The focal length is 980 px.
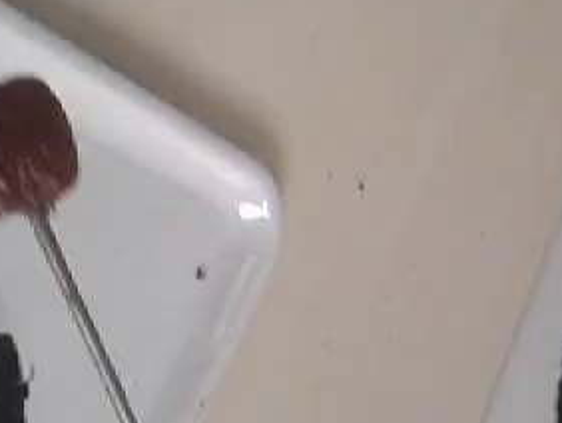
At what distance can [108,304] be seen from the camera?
1.054 ft

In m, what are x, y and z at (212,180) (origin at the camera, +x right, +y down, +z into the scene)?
(-0.023, -0.011, 0.333)

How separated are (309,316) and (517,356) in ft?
0.517

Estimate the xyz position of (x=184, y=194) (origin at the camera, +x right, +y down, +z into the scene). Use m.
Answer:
(-0.033, -0.006, 0.332)

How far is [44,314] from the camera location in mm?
306

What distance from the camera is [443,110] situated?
420mm

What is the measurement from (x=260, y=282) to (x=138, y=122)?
84 millimetres

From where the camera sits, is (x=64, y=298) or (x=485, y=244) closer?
(x=64, y=298)

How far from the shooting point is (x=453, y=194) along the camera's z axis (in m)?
0.441

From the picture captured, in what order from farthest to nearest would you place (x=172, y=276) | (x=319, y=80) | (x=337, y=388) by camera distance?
(x=337, y=388) > (x=319, y=80) > (x=172, y=276)

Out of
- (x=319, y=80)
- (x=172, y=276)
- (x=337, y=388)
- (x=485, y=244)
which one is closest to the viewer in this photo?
(x=172, y=276)

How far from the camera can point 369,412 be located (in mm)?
442

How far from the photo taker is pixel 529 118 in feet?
1.534

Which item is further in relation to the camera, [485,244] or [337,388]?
[485,244]

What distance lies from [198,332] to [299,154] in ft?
0.246

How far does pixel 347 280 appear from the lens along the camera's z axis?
1.332 feet

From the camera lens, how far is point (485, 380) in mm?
503

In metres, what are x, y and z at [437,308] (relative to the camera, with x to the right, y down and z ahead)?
(0.072, 0.044, 0.455)

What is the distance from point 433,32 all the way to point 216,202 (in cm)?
12.7

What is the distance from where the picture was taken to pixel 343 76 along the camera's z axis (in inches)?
14.66

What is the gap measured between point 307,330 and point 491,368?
145 mm
